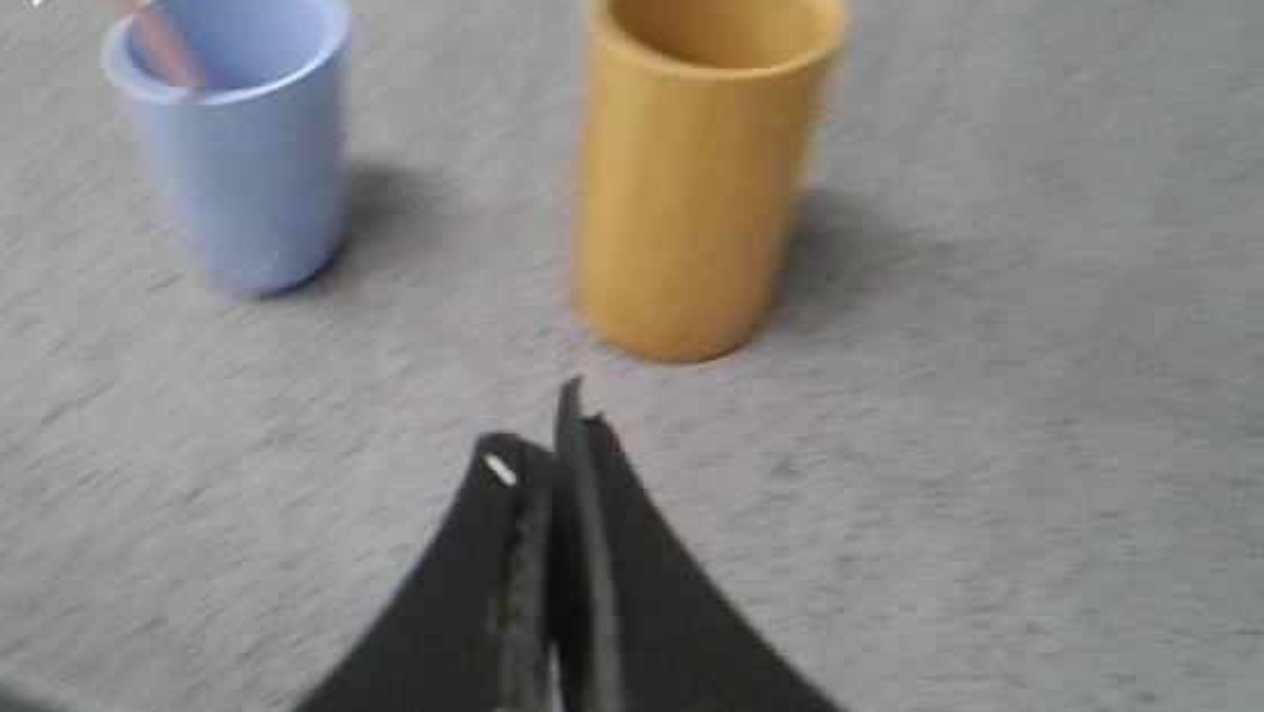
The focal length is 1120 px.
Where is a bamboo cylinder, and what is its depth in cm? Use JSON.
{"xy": [712, 33], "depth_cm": 40.6}
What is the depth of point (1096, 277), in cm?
45.4
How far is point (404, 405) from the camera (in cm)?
40.5
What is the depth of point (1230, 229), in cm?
47.5
